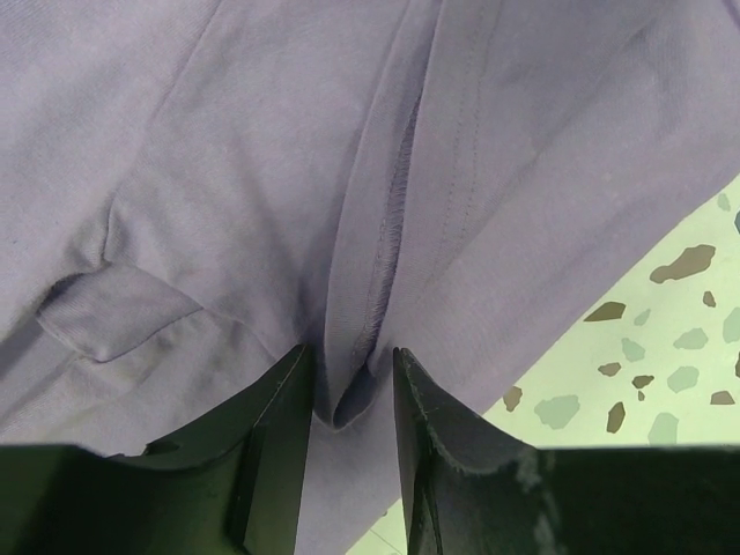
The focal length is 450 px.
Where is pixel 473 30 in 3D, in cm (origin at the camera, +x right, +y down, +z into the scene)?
(3.0, -7.8, 14.0)

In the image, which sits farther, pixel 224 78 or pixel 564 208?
pixel 564 208

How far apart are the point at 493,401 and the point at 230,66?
14.5 cm

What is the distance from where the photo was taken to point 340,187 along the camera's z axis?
0.148 meters

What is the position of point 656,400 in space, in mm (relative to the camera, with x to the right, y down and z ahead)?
(120, 51, 192)

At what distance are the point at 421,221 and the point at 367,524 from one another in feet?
0.379

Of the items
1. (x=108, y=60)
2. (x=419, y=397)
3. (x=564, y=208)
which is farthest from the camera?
(x=564, y=208)

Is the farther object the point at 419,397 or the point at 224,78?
the point at 224,78

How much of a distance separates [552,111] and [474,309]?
73mm

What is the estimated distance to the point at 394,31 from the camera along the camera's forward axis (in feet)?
0.455

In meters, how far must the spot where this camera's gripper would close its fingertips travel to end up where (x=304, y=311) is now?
0.022

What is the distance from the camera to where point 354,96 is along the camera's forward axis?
0.142 meters

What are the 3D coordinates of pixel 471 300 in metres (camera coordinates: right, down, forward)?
(0.034, 0.007, 0.164)

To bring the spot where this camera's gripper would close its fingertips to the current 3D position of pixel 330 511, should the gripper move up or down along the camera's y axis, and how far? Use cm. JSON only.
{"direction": "down", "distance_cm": 6.1}

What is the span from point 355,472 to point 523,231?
107 millimetres

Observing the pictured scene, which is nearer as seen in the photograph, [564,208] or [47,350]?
[47,350]

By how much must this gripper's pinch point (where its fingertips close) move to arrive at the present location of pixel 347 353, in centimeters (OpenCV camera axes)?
(-0.2, 0.0, 0.6)

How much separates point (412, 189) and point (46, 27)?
111mm

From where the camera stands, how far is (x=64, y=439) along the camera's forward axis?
0.469 ft

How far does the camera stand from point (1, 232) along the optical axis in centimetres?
12.8

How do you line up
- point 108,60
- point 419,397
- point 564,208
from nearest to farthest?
point 419,397 < point 108,60 < point 564,208

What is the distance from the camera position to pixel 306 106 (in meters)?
0.140

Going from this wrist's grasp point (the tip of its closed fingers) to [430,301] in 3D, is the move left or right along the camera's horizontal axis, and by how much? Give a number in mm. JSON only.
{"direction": "right", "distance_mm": 27}

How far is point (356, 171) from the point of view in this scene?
141mm

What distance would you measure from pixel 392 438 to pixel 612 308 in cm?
10.1

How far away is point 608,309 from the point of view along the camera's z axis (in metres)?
0.178

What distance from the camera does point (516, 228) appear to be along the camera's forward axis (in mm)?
163
